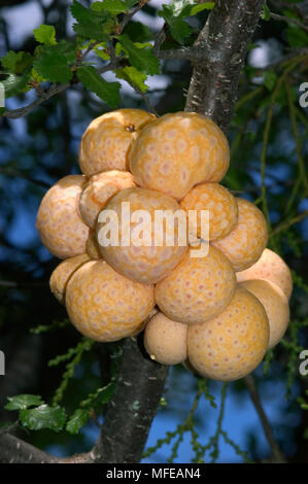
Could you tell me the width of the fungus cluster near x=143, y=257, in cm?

approximately 6.4 centimetres

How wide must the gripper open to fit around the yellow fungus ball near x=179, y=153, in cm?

approximately 3.0 centimetres

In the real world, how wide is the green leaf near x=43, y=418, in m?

approximately 0.008 metres

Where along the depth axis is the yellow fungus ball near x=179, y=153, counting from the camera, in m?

approximately 0.269 metres

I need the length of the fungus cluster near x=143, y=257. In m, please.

approximately 0.090 metres

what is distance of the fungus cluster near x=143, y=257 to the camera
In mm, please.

approximately 265 millimetres

